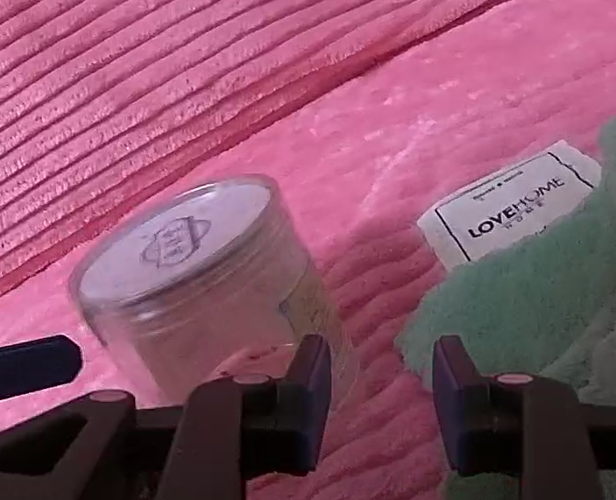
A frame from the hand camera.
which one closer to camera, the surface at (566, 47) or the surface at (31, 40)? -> surface at (566, 47)
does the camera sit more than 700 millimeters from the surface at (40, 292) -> no
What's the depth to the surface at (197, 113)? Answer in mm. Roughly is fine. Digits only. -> 488
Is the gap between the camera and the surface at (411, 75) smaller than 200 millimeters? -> no
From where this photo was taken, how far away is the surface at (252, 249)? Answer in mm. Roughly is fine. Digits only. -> 193
